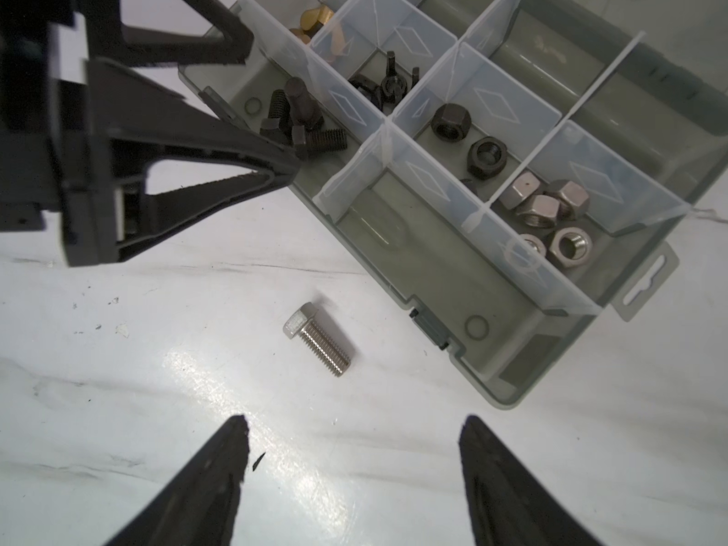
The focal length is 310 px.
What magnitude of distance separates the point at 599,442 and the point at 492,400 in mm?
92

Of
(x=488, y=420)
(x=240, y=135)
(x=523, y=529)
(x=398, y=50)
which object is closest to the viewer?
(x=523, y=529)

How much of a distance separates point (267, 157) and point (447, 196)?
4.66 inches

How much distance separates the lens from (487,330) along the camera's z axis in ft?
0.697

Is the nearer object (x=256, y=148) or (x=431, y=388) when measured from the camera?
(x=256, y=148)

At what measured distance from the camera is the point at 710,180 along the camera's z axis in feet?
0.547

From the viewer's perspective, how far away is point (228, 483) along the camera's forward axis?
85 mm

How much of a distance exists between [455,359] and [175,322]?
0.209 metres

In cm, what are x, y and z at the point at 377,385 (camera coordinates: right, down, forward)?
(0.9, 7.2, 21.6)

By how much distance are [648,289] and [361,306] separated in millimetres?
163

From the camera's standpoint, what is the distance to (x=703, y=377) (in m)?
0.198

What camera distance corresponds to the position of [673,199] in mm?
158

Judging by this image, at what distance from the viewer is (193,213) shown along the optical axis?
4.84 inches

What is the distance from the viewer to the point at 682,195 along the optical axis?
0.570 ft

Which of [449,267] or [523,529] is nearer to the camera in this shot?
[523,529]

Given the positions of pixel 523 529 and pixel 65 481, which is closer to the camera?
pixel 523 529

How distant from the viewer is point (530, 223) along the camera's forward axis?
0.686ft

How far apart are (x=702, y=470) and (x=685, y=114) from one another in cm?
19.7

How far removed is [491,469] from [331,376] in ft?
0.497

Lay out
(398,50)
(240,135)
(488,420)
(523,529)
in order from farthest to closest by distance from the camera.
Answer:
(398,50), (488,420), (240,135), (523,529)

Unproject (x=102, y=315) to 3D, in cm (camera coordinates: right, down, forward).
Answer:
(-21.4, 3.2, 24.5)

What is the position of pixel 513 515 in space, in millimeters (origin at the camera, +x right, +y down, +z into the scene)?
(33, 50, 71)

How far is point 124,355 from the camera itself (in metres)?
0.238
